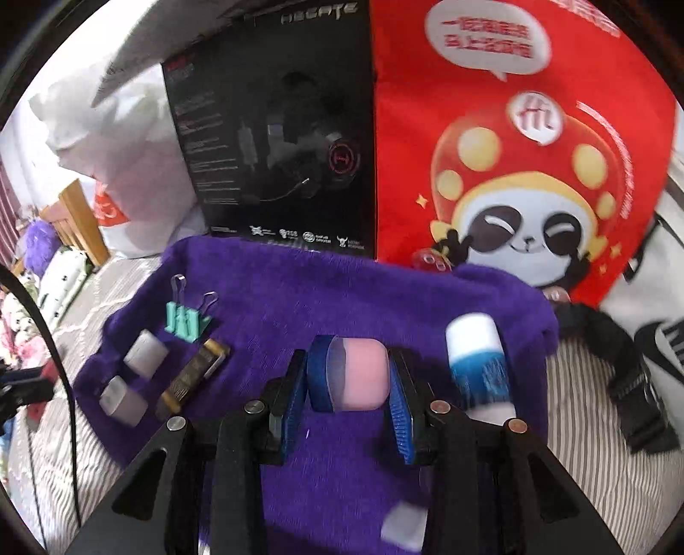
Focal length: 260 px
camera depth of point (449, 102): 12 cm
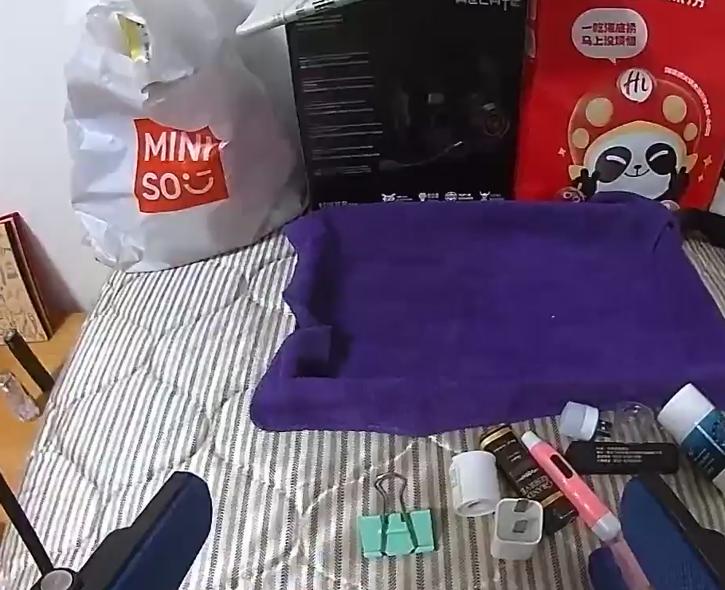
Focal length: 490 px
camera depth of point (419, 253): 44 cm
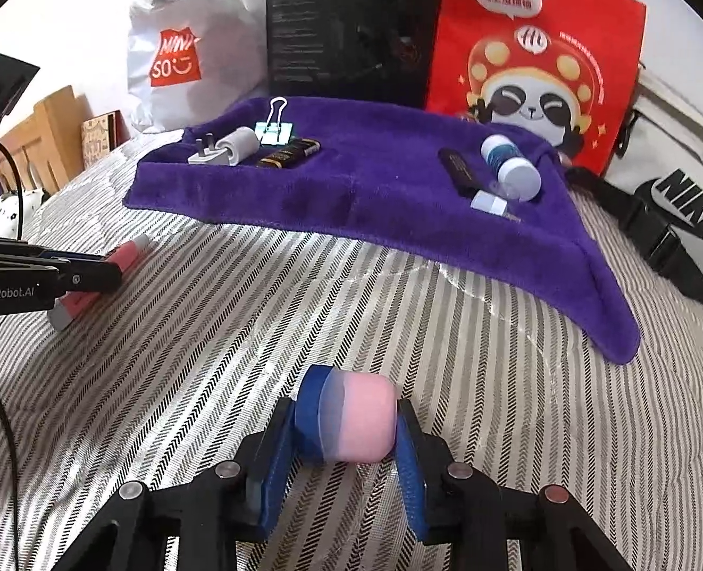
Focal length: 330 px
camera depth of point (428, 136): 31 cm
